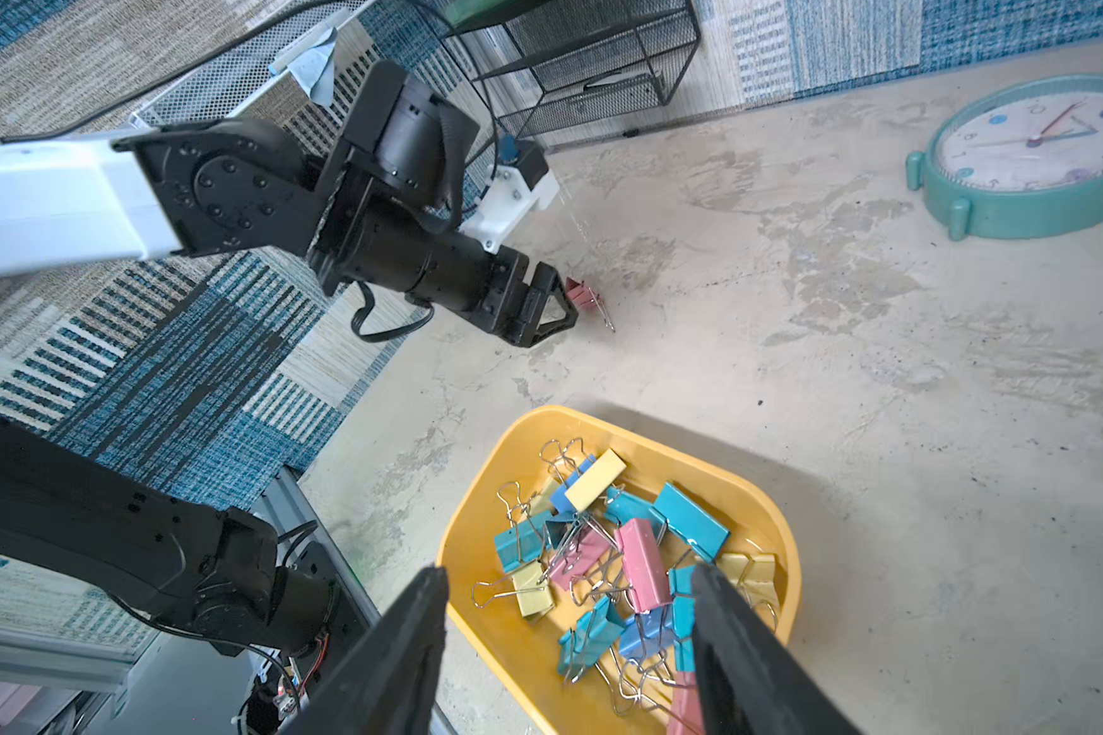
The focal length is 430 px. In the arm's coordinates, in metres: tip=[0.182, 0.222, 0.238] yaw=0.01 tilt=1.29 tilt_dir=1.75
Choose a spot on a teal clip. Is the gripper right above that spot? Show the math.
Teal clip: at (691, 523)
Where the gripper would land: (770, 725)
Error right in the image ≈ -0.017 m
Error up in the image ≈ 0.100 m
Image right, in the arm's axes = (cos(yaw), sin(yaw)) = (cos(0.01), sin(0.01)) = (1.000, 0.010)
Image up, in the arm's axes = (-sin(yaw), cos(yaw)) = (-0.010, 1.000)
Move = error right × image right + error up × image up = -0.017 × (1.000, 0.010) + 0.100 × (-0.010, 1.000) = (-0.018, 0.100) m
Target = tip + move = (0.182, 0.222) + (-0.018, 0.100) = (0.164, 0.322) m
Distance to move = √((-0.018)² + 0.100²) = 0.102 m
Lined up (within 0.02 m)? 0.102 ≥ 0.02, so no
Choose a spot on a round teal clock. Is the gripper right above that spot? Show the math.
Round teal clock: at (1044, 158)
Where the gripper would land: (770, 725)
Error right in the image ≈ 0.284 m
Error up in the image ≈ 0.278 m
Image right, in the arm's axes = (cos(yaw), sin(yaw)) = (cos(0.01), sin(0.01)) = (1.000, 0.010)
Image up, in the arm's axes = (-sin(yaw), cos(yaw)) = (-0.010, 1.000)
Move = error right × image right + error up × image up = 0.284 × (1.000, 0.010) + 0.278 × (-0.010, 1.000) = (0.281, 0.281) m
Target = tip + move = (0.182, 0.222) + (0.281, 0.281) = (0.463, 0.503) m
Distance to move = √(0.281² + 0.281²) = 0.397 m
Lined up (within 0.02 m)? 0.397 ≥ 0.02, so no
